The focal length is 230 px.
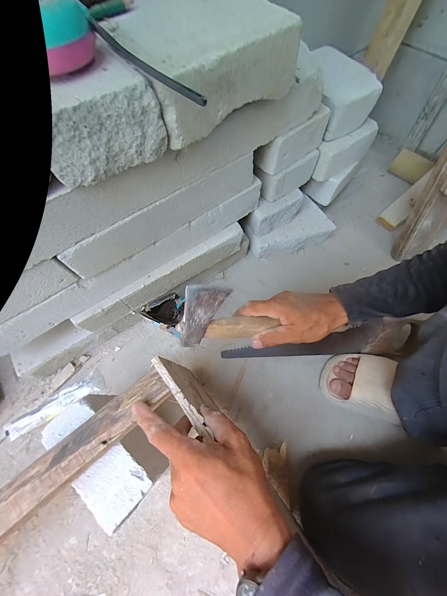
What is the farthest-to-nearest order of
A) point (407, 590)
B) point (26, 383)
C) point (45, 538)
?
1. point (26, 383)
2. point (45, 538)
3. point (407, 590)

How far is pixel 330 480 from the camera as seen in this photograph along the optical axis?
1.207 feet

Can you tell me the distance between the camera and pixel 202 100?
0.722 ft

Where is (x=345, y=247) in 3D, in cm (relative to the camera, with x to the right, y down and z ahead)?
(35.1, -14.5, 66.5)

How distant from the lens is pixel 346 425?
0.49m

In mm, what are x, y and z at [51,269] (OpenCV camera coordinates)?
(-254, -42, 343)

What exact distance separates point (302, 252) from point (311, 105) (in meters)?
0.34

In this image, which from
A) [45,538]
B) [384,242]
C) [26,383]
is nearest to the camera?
[45,538]

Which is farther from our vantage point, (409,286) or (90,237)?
(90,237)

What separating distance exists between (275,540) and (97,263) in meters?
0.40

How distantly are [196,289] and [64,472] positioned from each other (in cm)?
24.5

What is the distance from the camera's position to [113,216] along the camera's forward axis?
33.5 cm

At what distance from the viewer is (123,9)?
0.902 ft

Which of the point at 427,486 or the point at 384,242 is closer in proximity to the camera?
the point at 427,486

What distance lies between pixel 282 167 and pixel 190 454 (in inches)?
19.86

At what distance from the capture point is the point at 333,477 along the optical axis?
14.55 inches

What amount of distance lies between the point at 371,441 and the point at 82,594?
59.1cm

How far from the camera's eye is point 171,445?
221mm

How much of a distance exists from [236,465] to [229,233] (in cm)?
43.1

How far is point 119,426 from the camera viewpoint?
26.6 centimetres

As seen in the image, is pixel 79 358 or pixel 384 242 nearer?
pixel 79 358

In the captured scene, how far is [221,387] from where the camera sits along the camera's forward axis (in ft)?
1.73

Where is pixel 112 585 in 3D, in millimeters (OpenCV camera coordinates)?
(-194, 501, 403)
